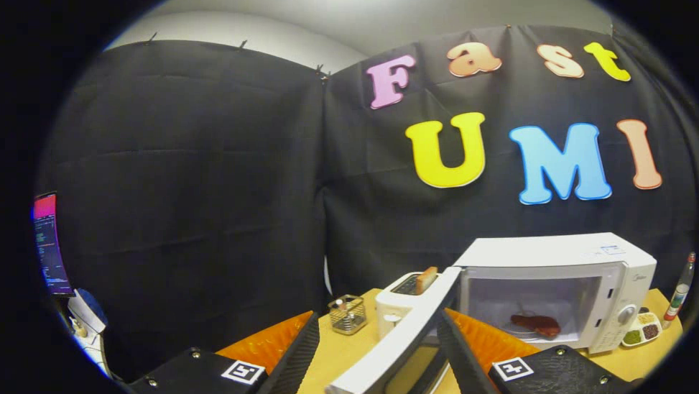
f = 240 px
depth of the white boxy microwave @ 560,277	9 inches
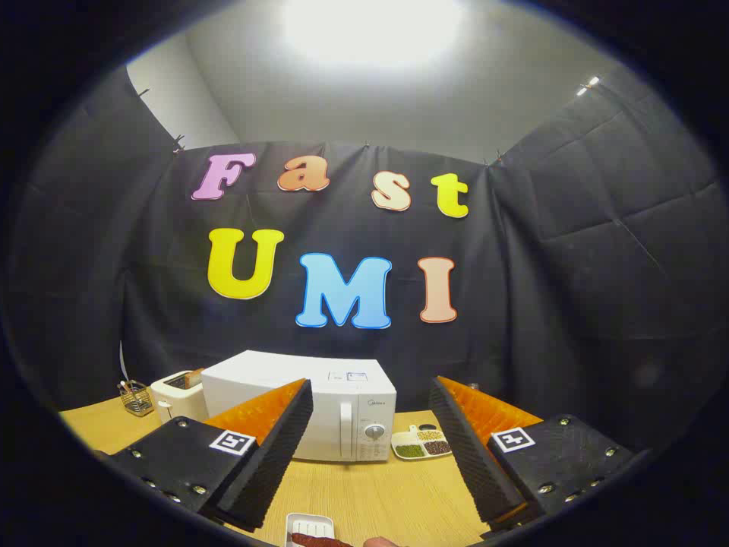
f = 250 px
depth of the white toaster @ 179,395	14 inches
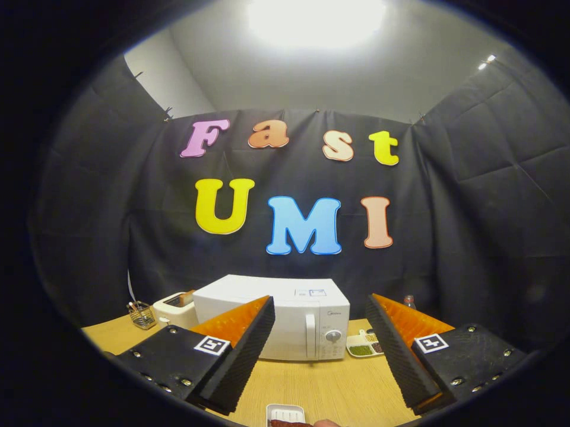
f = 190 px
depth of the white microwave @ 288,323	15 inches
